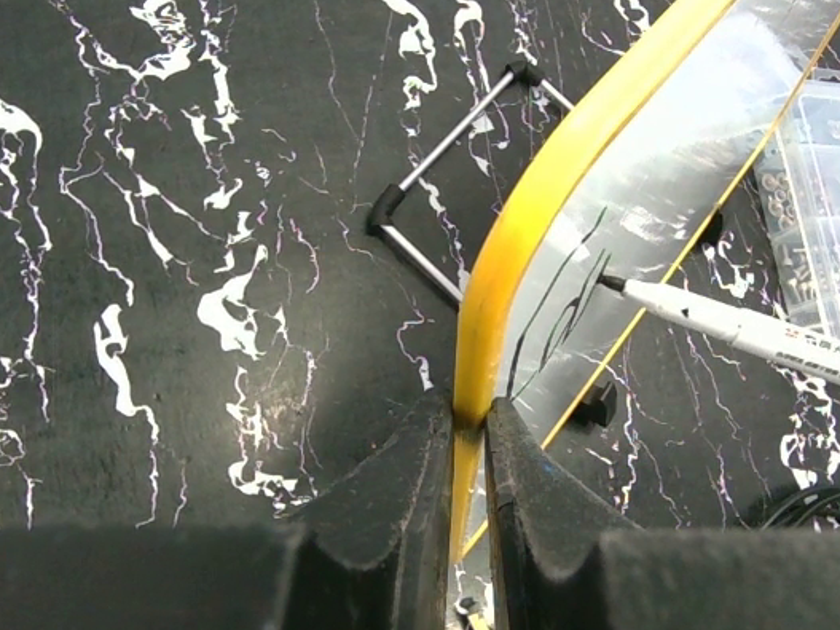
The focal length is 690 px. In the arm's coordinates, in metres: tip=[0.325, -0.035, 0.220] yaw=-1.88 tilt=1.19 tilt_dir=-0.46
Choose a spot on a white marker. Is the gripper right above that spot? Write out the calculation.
White marker: at (797, 348)
Spot straight below the gripper: (319, 472)
Gap right in the image ≈ 0.076 m
Gap up in the image ≈ 0.016 m
Image right, in the arm's axes = (cos(yaw), sin(yaw)) = (cos(-1.88), sin(-1.88)) = (-0.304, -0.953)
Image up, in the arm's axes = (-sin(yaw), cos(yaw)) = (0.953, -0.304)
Move = gap right · image right + gap up · image up = 0.076 · (-0.304, -0.953) + 0.016 · (0.953, -0.304) = (-0.008, -0.077) m
Goal = tip + move = (0.325, -0.035) + (-0.008, -0.077) = (0.317, -0.112) m
Distance to move = √((-0.008)² + (-0.077)²) = 0.077 m
Lined up (within 0.02 m)? 0.077 ≥ 0.02, so no
